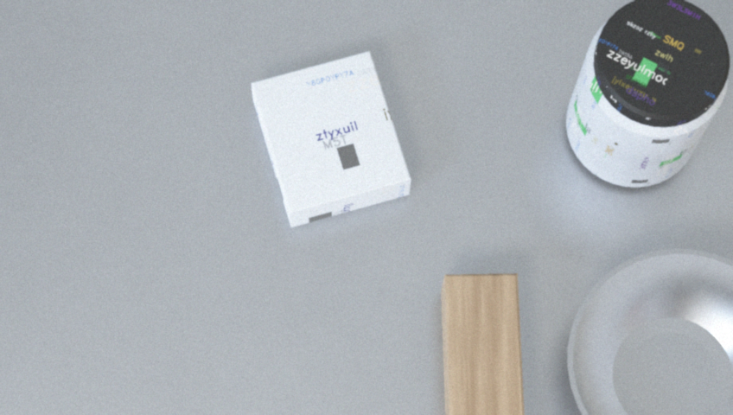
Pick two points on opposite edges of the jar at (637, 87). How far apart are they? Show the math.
True size ≈ 7.4 cm
Opposite edges: (582, 65), (712, 117)
Apparent size = √((712 - 582)² + (117 - 65)²) = 140 px
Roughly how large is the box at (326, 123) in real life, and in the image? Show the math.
True size ≈ 8.5 cm
Opposite edges: (310, 67), (352, 209)
Apparent size = √((352 - 310)² + (209 - 67)²) = 148 px
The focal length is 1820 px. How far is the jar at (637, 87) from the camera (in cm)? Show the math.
Distance = focal length · true size / apparent size = 1820 · 7.4 / 140 = 96.2 cm
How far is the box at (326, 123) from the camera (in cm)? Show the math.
Distance = focal length · true size / apparent size = 1820 · 8.5 / 148 = 104.5 cm
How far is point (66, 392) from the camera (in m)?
1.004
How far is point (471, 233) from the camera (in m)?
1.036
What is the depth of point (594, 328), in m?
0.999
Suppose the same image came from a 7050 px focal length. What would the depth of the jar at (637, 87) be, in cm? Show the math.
Distance = focal length · true size / apparent size = 7050 · 7.4 / 140 = 372.6 cm
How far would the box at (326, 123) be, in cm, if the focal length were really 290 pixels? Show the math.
Distance = focal length · true size / apparent size = 290 · 8.5 / 148 = 16.7 cm
